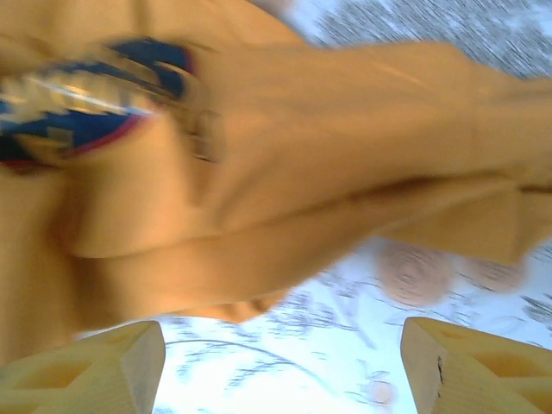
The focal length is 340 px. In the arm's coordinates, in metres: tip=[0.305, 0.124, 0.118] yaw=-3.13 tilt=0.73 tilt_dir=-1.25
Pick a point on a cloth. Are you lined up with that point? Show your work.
Cloth: at (409, 142)
Going straight down, the gripper lands at: (327, 313)
Offset right in the image ~ 0.045 m
Offset up in the image ~ 0.074 m
Image right, in the arm's axes = (cos(yaw), sin(yaw)) = (cos(-3.13), sin(-3.13)) = (-1.000, -0.012)
Image up, in the arm's axes = (-sin(yaw), cos(yaw)) = (0.012, -1.000)
Move = offset right * image right + offset up * image up = 0.045 * (-1.000, -0.012) + 0.074 * (0.012, -1.000) = (-0.044, -0.075) m
New position = tip + move = (0.305, 0.124) + (-0.044, -0.075) = (0.261, 0.049) m
Length of the move = sqrt((-0.044)**2 + (-0.075)**2) = 0.087 m
Lined up (within 0.02 m)? 0.087 >= 0.02, so no
